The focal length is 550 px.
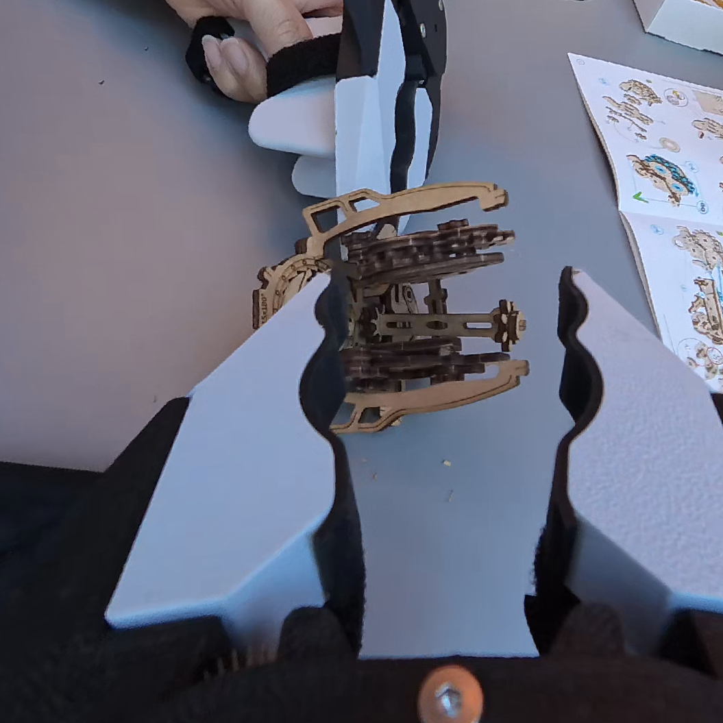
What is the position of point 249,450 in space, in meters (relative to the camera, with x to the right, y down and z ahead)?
(-0.015, 0.012, 0.087)

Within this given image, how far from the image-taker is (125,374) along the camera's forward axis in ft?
0.695

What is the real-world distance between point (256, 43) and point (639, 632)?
0.275m

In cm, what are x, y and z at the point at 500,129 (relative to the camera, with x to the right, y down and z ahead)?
(8.4, -13.9, 30.8)

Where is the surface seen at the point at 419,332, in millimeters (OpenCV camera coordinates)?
(20, -10, 173)

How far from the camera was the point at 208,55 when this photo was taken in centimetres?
25.2

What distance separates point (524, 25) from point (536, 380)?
288 mm

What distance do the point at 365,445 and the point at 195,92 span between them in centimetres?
19.7

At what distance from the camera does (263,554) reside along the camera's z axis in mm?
72

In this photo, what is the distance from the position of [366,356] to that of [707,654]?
0.124 metres

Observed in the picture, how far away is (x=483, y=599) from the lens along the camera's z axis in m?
0.191

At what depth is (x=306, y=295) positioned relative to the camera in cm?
12.2

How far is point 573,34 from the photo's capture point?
373 mm

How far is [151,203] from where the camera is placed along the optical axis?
0.247 m

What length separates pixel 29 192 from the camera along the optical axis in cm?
24.1

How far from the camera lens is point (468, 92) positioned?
319 mm
